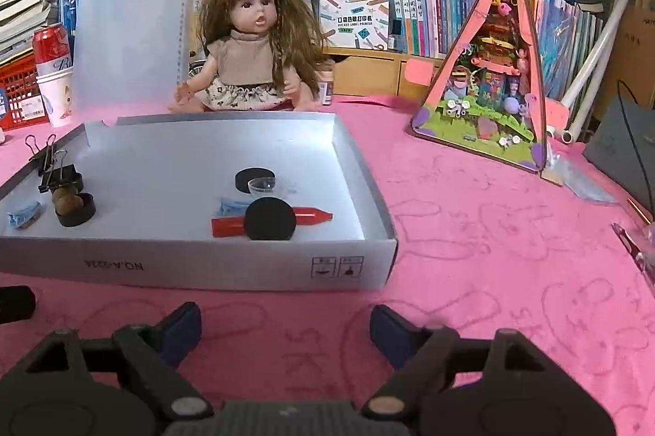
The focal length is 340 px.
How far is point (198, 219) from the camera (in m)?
0.24
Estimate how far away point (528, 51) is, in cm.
27.6
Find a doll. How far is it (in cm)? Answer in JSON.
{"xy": [253, 58], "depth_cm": 44.4}
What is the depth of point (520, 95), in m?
0.32
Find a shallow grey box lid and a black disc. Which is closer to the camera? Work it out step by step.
Shallow grey box lid: at (184, 266), depth ≈ 17.1 cm
Black disc: at (270, 219), depth ≈ 21.6 cm
Comparison: 17.1 < 21.6
Answer: shallow grey box lid
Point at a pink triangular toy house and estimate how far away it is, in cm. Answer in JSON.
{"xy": [493, 75], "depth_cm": 32.6}
